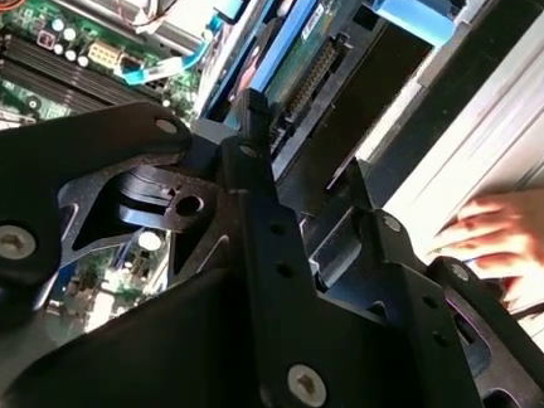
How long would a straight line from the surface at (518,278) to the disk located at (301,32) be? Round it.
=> around 16 in
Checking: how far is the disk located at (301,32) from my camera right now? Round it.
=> around 6 in
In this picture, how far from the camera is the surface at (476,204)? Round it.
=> around 18 in
